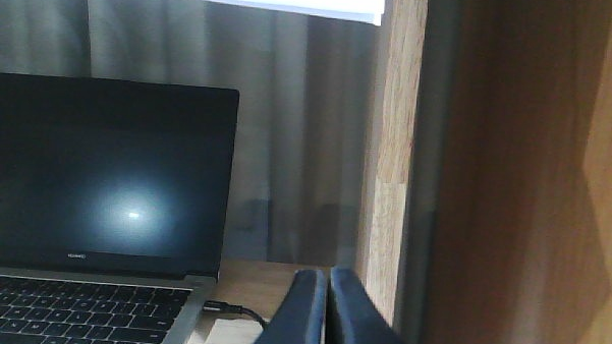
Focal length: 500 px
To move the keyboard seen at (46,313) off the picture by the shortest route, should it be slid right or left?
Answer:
Left.
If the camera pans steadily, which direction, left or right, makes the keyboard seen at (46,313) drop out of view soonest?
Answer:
Right.
